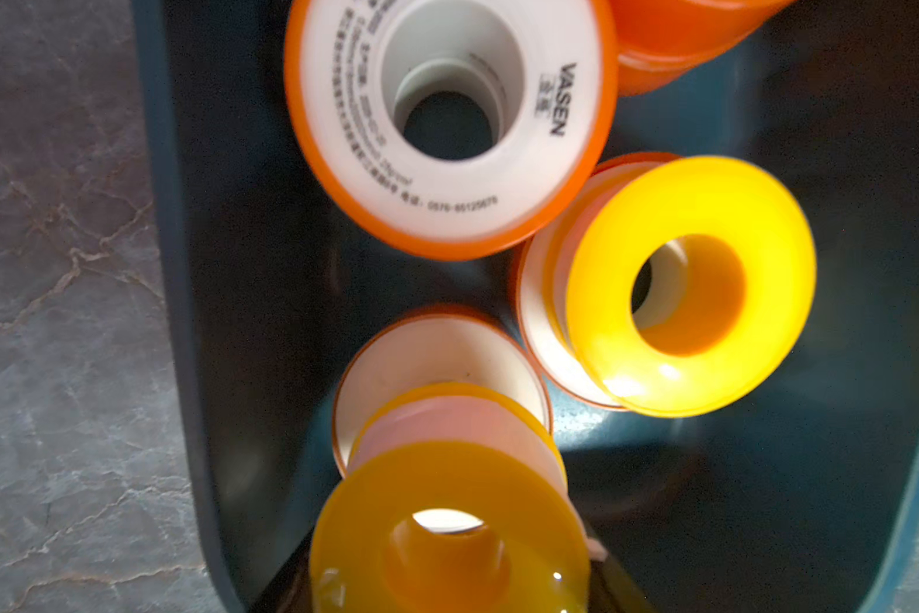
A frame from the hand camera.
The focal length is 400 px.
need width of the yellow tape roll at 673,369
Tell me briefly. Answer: Maybe 5.6 cm.
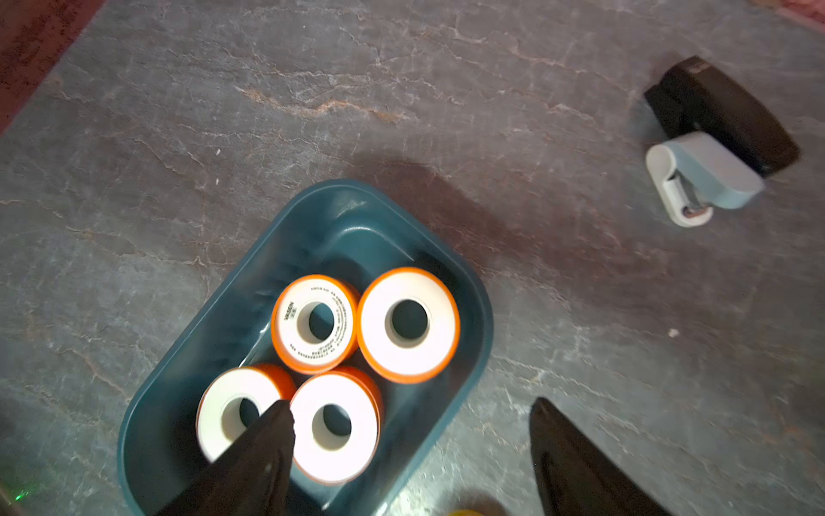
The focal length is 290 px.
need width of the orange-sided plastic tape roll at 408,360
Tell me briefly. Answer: Maybe 6.8 cm.
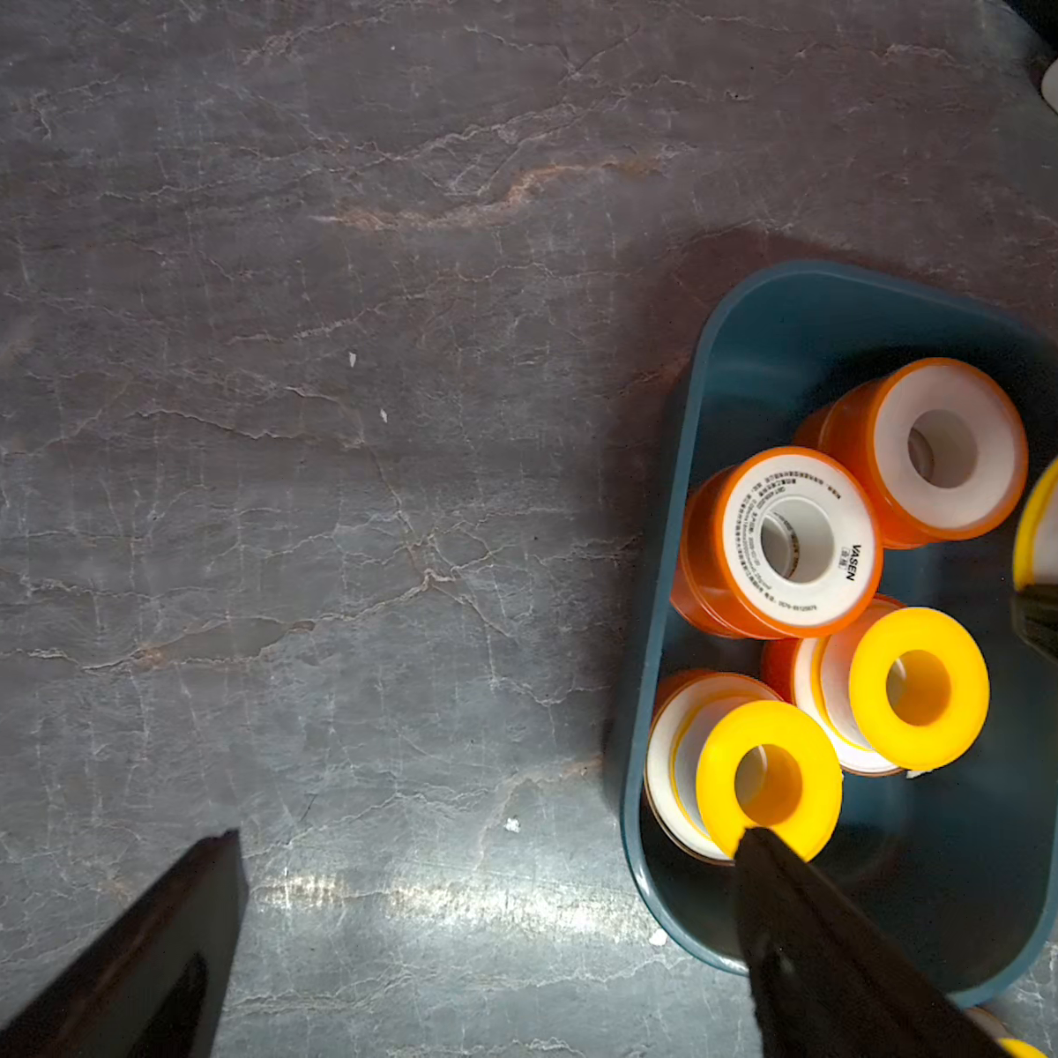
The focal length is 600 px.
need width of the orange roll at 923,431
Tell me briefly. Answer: Maybe 7.2 cm.
